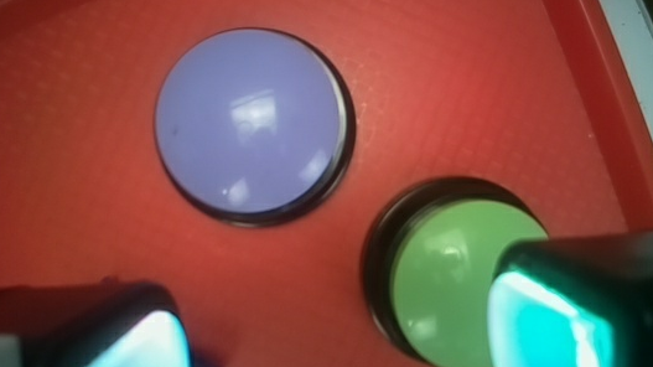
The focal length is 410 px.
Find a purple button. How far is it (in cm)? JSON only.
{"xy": [257, 115], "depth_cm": 15.6}
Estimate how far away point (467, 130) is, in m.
0.197
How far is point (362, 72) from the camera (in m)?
0.195
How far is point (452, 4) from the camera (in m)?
0.199
